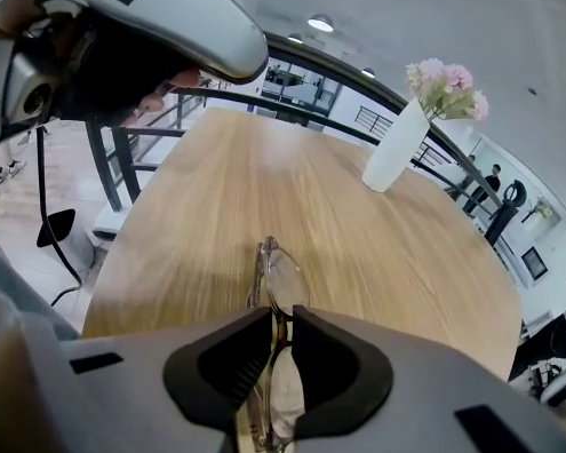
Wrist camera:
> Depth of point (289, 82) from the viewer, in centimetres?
Point (289, 82) sits about 450.2 cm away.
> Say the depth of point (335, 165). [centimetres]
Roughly 36.6 cm from the viewpoint.
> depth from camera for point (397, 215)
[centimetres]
About 30.2 cm from the camera.
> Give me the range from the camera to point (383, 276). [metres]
Looks like 0.183 m.
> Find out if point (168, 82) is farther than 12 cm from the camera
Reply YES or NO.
NO
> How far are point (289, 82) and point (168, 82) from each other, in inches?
About 248.7 in.
